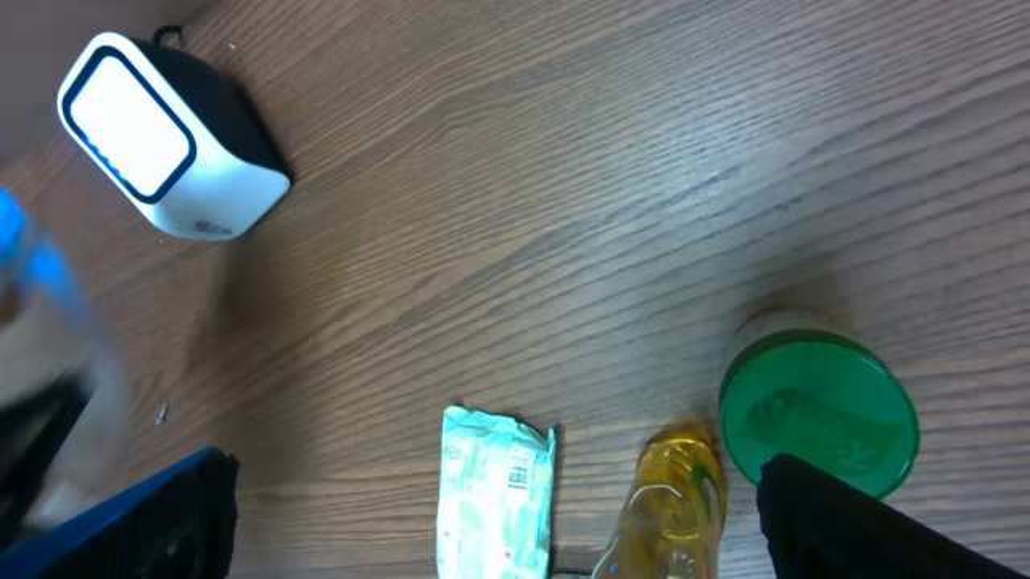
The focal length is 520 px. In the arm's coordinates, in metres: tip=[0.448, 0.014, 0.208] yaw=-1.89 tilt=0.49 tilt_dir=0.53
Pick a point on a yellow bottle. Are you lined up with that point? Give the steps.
Yellow bottle: pixel (663, 547)
Spot straight below the gripper: (653, 311)
Offset right in the image ≈ 0.017 m
Offset up in the image ≈ -0.081 m
Image right, in the arm's axes = (cos(yaw), sin(yaw)) = (cos(-1.89), sin(-1.89)) = (-0.314, -0.949)
Image up, in the arm's axes = (-sin(yaw), cos(yaw)) = (0.949, -0.314)
Move = offset right × image right + offset up × image up = 0.017 × (-0.314, -0.949) + (-0.081) × (0.949, -0.314) = (-0.082, 0.009) m
Goal = tip + move = (0.448, 0.014) + (-0.082, 0.009) = (0.366, 0.023) m
Length of the move = √((-0.082)² + 0.009²) = 0.082 m
Lined up (within 0.02 m)? 0.082 ≥ 0.02, so no
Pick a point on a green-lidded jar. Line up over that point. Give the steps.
Green-lidded jar: pixel (813, 399)
Spot straight below the gripper: (653, 311)
Offset right in the image ≈ 0.067 m
Offset up in the image ≈ -0.016 m
Image right, in the arm's axes = (cos(yaw), sin(yaw)) = (cos(-1.89), sin(-1.89)) = (-0.314, -0.949)
Image up, in the arm's axes = (-sin(yaw), cos(yaw)) = (0.949, -0.314)
Move = offset right × image right + offset up × image up = 0.067 × (-0.314, -0.949) + (-0.016) × (0.949, -0.314) = (-0.036, -0.059) m
Goal = tip + move = (0.448, 0.014) + (-0.036, -0.059) = (0.412, -0.045) m
Length of the move = √((-0.036)² + (-0.059)²) = 0.069 m
Lined up to begin with (within 0.02 m)? 0.069 ≥ 0.02, so no
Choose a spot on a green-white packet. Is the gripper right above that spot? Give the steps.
Green-white packet: pixel (499, 455)
Spot straight below the gripper: (653, 311)
Offset right in the image ≈ -0.085 m
Offset up in the image ≈ -0.090 m
Image right, in the arm's axes = (cos(yaw), sin(yaw)) = (cos(-1.89), sin(-1.89)) = (-0.314, -0.949)
Image up, in the arm's axes = (-sin(yaw), cos(yaw)) = (0.949, -0.314)
Move = offset right × image right + offset up × image up = -0.085 × (-0.314, -0.949) + (-0.090) × (0.949, -0.314) = (-0.059, 0.109) m
Goal = tip + move = (0.448, 0.014) + (-0.059, 0.109) = (0.389, 0.123) m
Length of the move = √((-0.059)² + 0.109²) = 0.124 m
Lined up (within 0.02 m)? 0.124 ≥ 0.02, so no
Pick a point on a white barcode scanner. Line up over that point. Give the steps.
White barcode scanner: pixel (158, 118)
Spot straight below the gripper: (653, 311)
Offset right in the image ≈ -0.300 m
Offset up in the image ≈ 0.114 m
Image right, in the arm's axes = (cos(yaw), sin(yaw)) = (cos(-1.89), sin(-1.89)) = (-0.314, -0.949)
Image up, in the arm's axes = (-sin(yaw), cos(yaw)) = (0.949, -0.314)
Move = offset right × image right + offset up × image up = -0.300 × (-0.314, -0.949) + 0.114 × (0.949, -0.314) = (0.202, 0.249) m
Goal = tip + move = (0.448, 0.014) + (0.202, 0.249) = (0.650, 0.263) m
Length of the move = √(0.202² + 0.249²) = 0.321 m
Lined up to begin with (within 0.02 m)? 0.321 ≥ 0.02, so no
